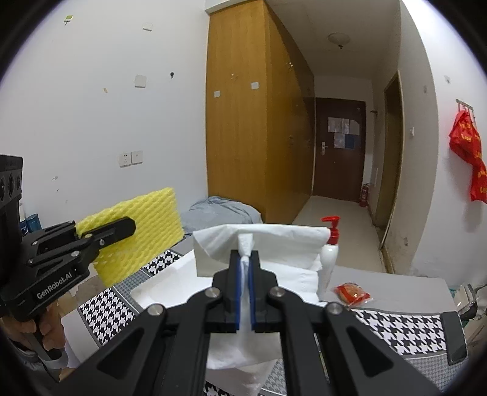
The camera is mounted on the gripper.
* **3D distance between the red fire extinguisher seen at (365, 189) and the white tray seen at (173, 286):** 366.5 cm
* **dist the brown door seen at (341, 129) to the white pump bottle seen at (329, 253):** 356.7 cm
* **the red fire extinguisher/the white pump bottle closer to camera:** the white pump bottle
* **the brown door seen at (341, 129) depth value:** 301.4 cm
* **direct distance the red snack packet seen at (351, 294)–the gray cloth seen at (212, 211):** 127.0 cm
